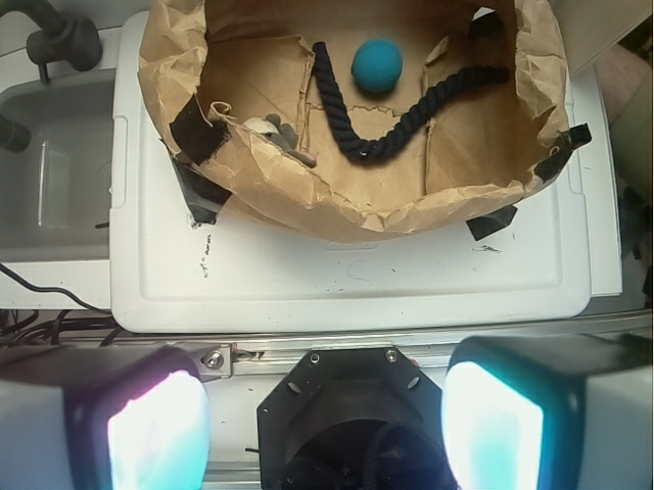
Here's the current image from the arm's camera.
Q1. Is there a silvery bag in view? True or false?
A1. false

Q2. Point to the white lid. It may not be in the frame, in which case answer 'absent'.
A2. [347, 277]

